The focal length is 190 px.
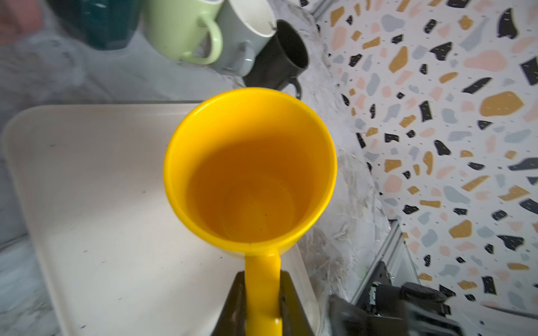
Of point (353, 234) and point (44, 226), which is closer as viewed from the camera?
point (44, 226)

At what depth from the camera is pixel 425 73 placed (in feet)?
1.724

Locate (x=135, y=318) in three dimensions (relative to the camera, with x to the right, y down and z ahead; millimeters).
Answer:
(-128, 131, 185)

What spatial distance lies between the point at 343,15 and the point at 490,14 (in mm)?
349

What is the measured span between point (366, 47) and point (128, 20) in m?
0.654

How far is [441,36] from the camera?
48.9cm

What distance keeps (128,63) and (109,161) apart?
12.3 cm

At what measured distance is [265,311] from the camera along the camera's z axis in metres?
0.068

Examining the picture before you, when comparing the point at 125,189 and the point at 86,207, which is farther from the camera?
the point at 125,189

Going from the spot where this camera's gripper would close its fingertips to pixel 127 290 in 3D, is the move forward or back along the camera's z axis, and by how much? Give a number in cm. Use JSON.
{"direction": "forward", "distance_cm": 9.2}

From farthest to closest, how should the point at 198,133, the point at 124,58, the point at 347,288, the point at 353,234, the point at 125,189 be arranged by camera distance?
1. the point at 353,234
2. the point at 347,288
3. the point at 124,58
4. the point at 125,189
5. the point at 198,133

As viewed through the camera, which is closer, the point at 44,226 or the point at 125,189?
the point at 44,226

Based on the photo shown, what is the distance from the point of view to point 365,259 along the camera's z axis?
1.565 ft

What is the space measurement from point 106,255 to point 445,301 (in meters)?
0.526

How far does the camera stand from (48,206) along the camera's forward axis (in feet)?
0.547

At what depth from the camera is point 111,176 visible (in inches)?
7.84

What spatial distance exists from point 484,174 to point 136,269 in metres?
0.789

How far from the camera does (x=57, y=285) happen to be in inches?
6.20

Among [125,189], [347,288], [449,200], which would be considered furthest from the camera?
[449,200]

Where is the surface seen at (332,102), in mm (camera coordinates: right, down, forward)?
(197, -206, 560)

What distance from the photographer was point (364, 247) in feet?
1.599

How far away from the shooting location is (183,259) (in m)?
0.223

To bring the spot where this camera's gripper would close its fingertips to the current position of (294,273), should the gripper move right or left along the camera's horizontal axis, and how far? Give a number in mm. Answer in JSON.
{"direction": "right", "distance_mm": 48}

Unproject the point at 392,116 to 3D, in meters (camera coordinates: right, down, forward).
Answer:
(0.402, -0.180, 0.601)

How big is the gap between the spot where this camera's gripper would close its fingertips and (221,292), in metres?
0.180

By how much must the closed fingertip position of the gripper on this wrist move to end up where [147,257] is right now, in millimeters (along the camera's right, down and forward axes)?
(-126, 30, 108)

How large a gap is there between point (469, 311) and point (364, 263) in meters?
0.186
